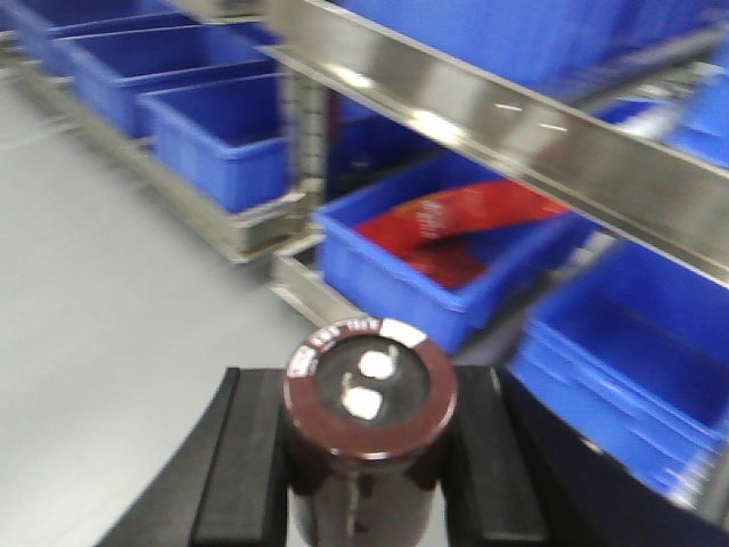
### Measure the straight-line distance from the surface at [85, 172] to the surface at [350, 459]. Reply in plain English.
That's roughly 2176 mm.

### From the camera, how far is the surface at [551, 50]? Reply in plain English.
Roughly 723 mm from the viewpoint.

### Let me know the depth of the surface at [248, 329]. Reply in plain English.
Estimated at 1368 mm.

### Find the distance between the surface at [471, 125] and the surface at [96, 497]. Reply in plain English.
Straight line: 925 mm.

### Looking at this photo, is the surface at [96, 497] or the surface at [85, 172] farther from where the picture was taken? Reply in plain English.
It's the surface at [85, 172].

